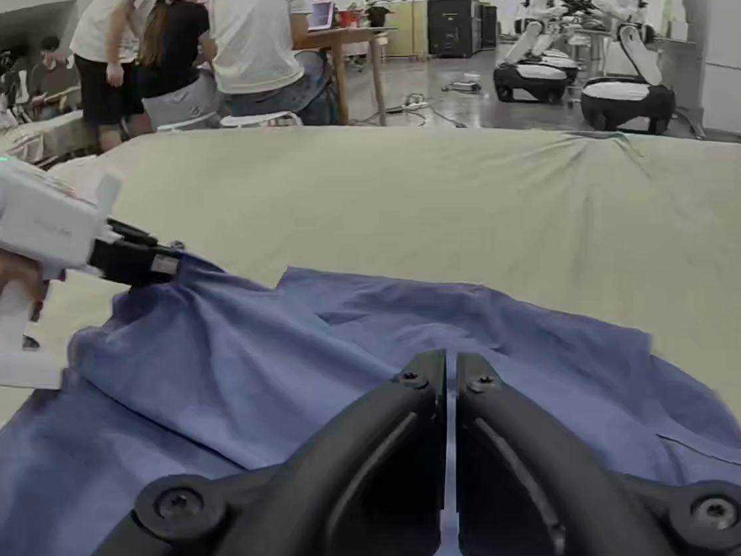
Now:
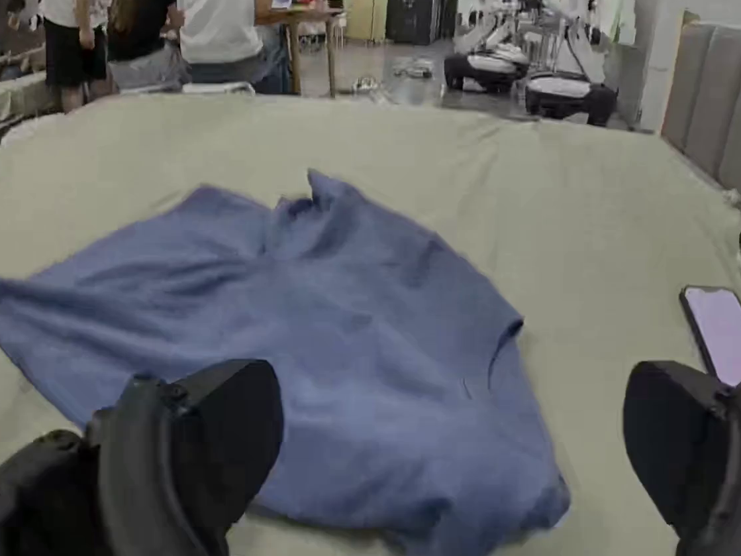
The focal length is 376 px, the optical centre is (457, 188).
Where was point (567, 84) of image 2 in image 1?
[625, 88]
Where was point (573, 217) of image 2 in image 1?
[706, 270]
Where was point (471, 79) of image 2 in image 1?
[522, 89]
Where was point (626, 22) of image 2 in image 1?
[676, 17]
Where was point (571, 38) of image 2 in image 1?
[624, 39]
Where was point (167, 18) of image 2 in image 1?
[200, 49]
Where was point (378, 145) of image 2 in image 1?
[449, 184]
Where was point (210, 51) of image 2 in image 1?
[248, 80]
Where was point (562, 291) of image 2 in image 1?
[722, 389]
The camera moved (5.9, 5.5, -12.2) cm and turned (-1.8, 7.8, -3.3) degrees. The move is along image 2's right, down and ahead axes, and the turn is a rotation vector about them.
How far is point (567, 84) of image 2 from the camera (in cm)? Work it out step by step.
Match in image 1: (625, 88)
Lens distortion: too large to triangulate
Depth by eye: about 272.6 cm
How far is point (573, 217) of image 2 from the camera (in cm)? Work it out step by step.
Match in image 1: (706, 270)
Lens distortion: too large to triangulate
Depth by eye: about 52.7 cm
